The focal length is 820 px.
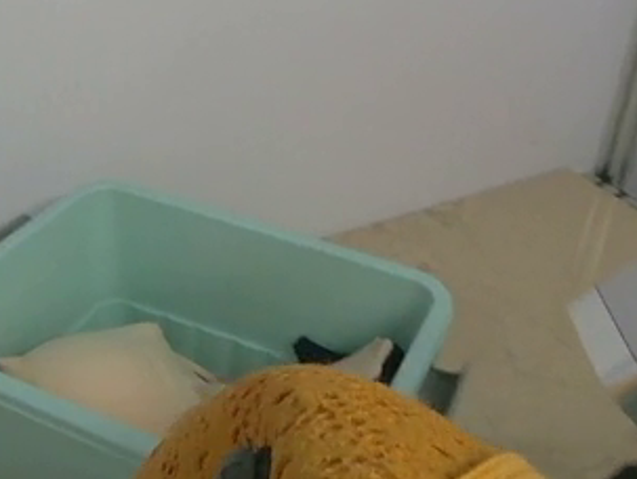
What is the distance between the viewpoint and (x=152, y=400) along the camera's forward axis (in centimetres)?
52.5

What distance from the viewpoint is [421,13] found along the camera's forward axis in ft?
2.44

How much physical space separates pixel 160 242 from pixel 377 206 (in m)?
0.30

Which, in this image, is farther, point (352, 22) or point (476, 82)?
point (476, 82)

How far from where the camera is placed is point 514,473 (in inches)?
3.49

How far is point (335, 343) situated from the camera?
1.957 ft

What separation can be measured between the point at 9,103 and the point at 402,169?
0.41 m

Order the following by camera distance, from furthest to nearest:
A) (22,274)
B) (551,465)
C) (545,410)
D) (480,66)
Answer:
(480,66) → (545,410) → (551,465) → (22,274)

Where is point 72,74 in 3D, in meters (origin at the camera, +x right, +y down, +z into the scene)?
(-0.182, -0.122, 0.596)

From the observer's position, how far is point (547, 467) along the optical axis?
2.008 feet

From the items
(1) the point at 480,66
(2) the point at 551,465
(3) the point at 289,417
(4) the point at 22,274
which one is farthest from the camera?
(1) the point at 480,66

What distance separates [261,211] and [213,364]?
0.18m

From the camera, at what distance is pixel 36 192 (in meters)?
0.63

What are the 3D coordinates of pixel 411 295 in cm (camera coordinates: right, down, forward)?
(6.0, 3.6, 54.7)

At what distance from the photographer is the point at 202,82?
26.01 inches

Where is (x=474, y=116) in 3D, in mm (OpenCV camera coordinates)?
(161, -129, 860)

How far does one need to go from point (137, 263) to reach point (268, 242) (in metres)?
0.12

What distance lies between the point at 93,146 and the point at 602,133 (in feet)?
2.08

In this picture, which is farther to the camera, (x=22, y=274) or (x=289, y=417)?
(x=22, y=274)

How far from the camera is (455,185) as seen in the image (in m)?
0.91

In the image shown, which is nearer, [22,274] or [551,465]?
[22,274]

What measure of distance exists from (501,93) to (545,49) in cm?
6.5

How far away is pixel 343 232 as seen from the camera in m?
0.84
